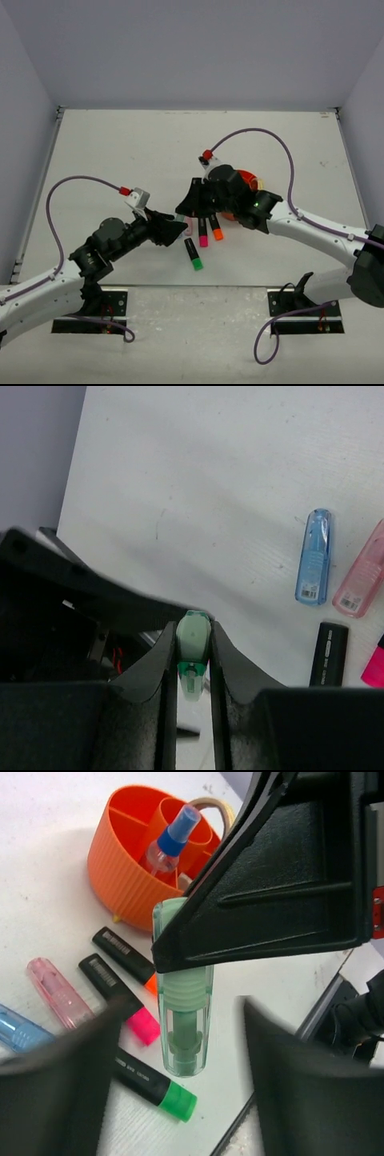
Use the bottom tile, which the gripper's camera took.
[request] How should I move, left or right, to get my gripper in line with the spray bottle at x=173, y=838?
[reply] left
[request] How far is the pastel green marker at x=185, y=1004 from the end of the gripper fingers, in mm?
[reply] around 11 millimetres
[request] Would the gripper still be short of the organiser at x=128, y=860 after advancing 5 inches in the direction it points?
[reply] yes
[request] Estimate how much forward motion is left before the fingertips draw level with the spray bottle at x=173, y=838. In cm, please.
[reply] around 17.5 centimetres
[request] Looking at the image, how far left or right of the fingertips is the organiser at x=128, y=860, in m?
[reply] 0.054 metres to the left
